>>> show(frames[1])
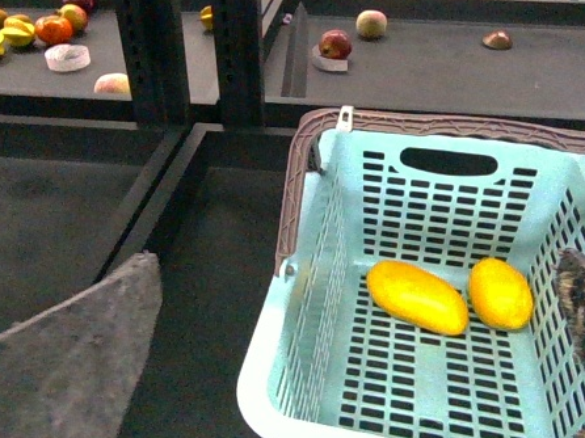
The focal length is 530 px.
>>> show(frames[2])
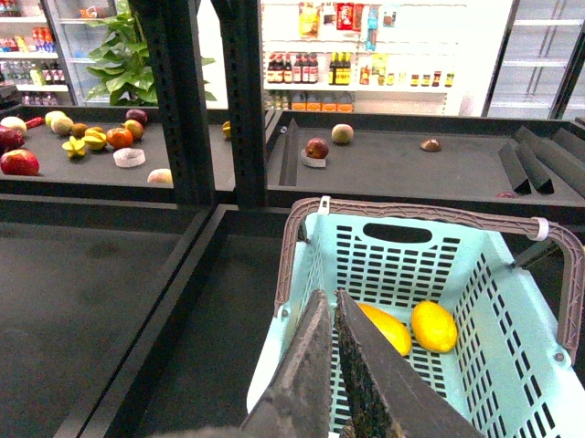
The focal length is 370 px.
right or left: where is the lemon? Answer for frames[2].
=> Right
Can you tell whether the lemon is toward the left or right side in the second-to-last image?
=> Right
